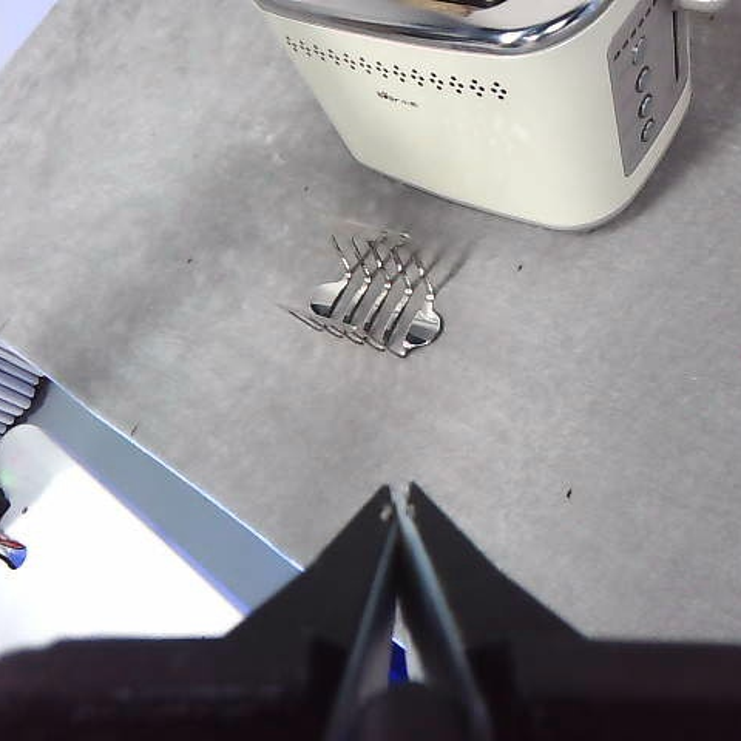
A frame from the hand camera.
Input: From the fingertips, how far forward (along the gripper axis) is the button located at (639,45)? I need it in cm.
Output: 30.1 centimeters.
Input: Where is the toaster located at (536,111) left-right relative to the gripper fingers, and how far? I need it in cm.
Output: Right: 7.3 centimeters.
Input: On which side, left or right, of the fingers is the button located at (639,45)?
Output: Right.
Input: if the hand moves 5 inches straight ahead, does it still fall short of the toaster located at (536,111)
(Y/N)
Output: Y.
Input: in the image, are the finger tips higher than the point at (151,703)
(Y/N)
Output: Y.
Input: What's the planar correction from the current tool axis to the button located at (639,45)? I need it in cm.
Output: Right: 12.6 centimeters, up: 9.7 centimeters.
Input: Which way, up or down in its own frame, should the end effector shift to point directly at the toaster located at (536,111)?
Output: Up.
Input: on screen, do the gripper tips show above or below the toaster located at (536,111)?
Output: Below.
